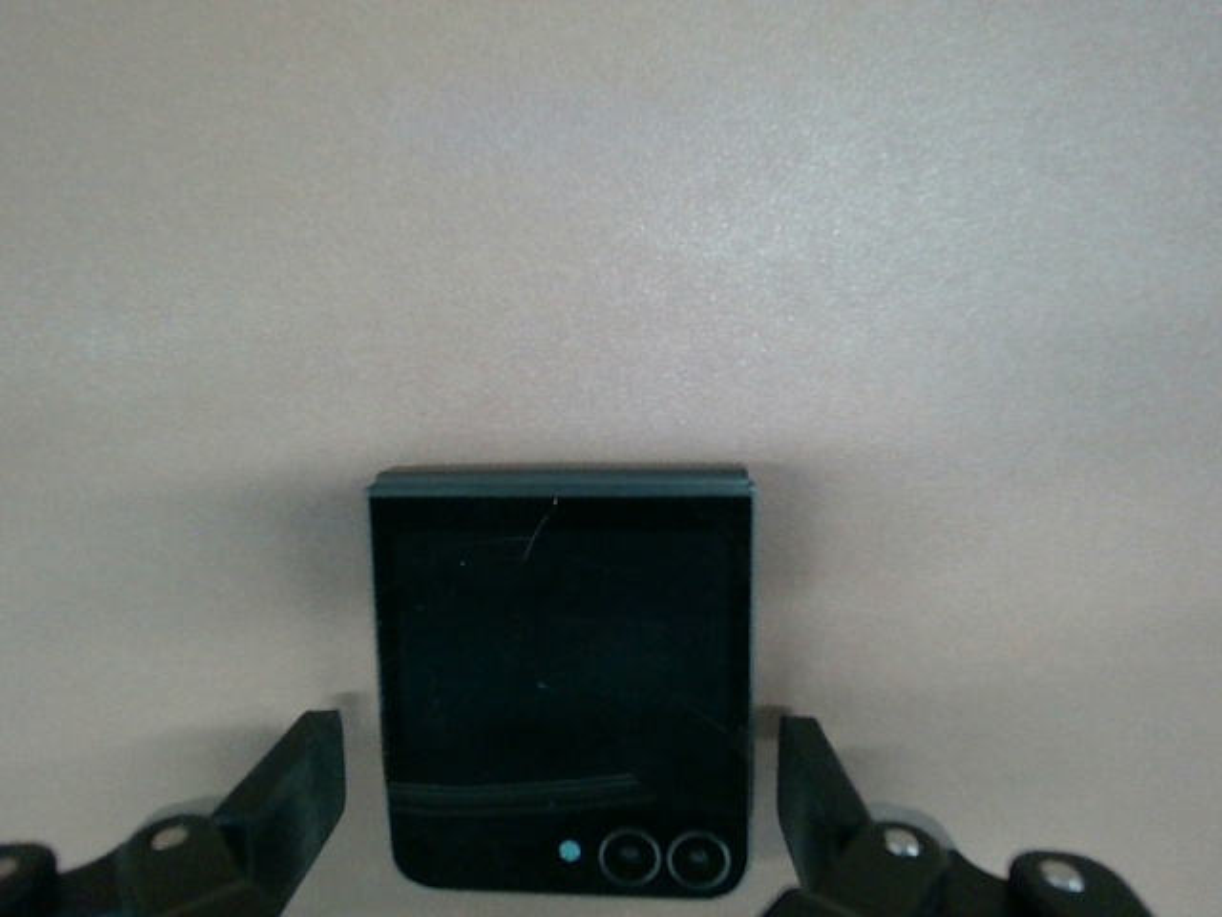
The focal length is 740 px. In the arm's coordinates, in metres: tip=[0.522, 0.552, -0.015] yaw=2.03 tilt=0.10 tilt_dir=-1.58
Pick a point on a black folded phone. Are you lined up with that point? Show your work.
Black folded phone: at (562, 669)
Spot straight below the gripper: (567, 730)
Offset right in the image ≈ 0.003 m
Offset up in the image ≈ 0.023 m
Image right, in the arm's axes = (cos(yaw), sin(yaw)) = (cos(2.03), sin(2.03)) = (-0.443, 0.896)
Image up, in the arm's axes = (-sin(yaw), cos(yaw)) = (-0.896, -0.443)
Move = offset right × image right + offset up × image up = 0.003 × (-0.443, 0.896) + 0.023 × (-0.896, -0.443) = (-0.022, -0.008) m
New position = tip + move = (0.522, 0.552) + (-0.022, -0.008) = (0.500, 0.544) m
Length of the move = √((-0.022)² + (-0.008)²) = 0.023 m
Lined up (within 0.02 m)? 0.023 ≥ 0.02, so no
